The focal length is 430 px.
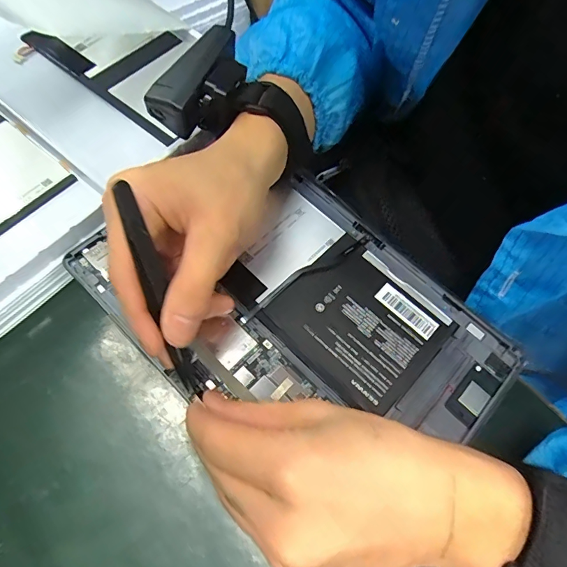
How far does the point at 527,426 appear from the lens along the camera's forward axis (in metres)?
0.282

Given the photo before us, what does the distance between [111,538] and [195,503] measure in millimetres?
48

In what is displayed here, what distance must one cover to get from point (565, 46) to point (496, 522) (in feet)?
1.052

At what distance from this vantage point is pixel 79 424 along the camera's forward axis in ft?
0.857

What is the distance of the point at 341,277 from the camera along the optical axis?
0.288 metres

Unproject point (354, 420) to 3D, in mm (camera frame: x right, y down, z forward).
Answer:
(34, 64, 202)

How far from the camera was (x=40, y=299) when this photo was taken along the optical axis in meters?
0.287

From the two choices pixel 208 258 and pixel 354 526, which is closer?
pixel 354 526

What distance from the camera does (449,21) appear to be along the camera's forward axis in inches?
9.05

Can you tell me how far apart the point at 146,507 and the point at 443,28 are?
1.047 feet

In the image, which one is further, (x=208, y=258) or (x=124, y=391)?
(x=124, y=391)

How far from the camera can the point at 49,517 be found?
24.0 centimetres

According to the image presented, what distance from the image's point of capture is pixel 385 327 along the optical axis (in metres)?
0.275

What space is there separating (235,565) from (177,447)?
0.071 m

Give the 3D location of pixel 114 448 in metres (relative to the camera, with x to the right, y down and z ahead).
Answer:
(-0.101, 0.099, 0.257)

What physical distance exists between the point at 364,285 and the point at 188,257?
12.6 cm

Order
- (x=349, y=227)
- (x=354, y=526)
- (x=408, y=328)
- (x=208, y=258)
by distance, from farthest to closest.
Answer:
(x=349, y=227) → (x=408, y=328) → (x=208, y=258) → (x=354, y=526)

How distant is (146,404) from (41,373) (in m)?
0.071

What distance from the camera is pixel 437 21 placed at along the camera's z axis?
0.233 m

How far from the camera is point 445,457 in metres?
0.201

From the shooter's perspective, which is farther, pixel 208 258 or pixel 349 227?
pixel 349 227

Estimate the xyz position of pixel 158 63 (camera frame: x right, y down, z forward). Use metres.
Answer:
(-0.106, -0.186, 0.358)

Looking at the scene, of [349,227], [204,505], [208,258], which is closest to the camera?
[208,258]
